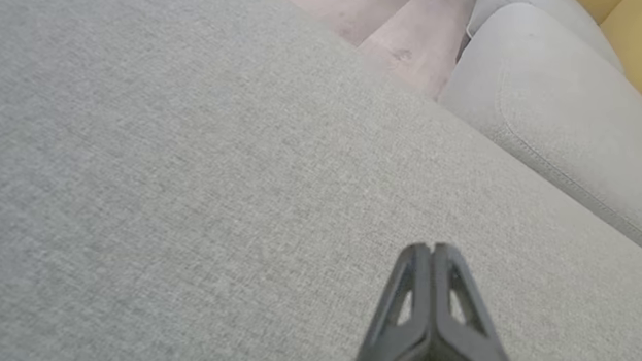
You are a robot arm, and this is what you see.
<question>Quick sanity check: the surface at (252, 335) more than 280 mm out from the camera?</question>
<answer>no</answer>
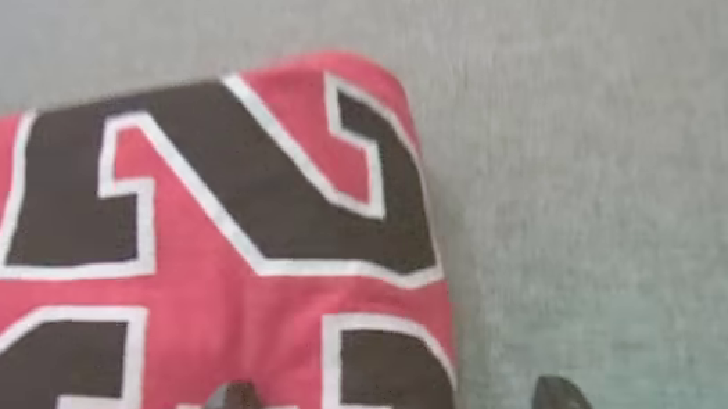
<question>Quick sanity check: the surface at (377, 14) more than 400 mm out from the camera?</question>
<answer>no</answer>
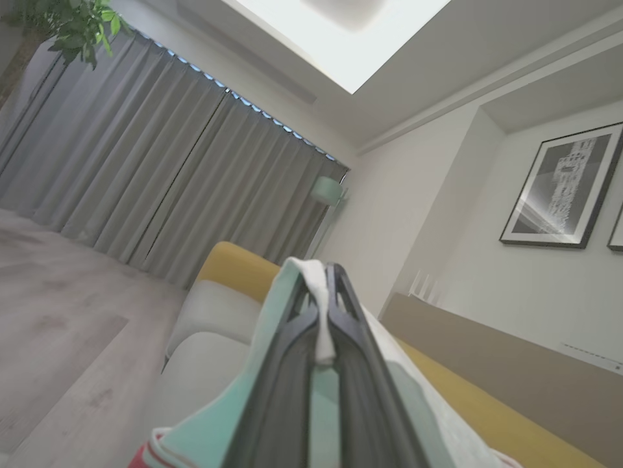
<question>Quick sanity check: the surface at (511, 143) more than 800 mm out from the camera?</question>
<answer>yes</answer>
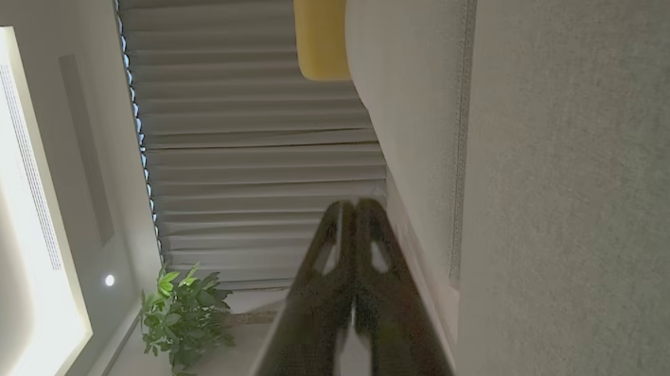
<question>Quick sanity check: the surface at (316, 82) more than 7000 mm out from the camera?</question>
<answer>no</answer>
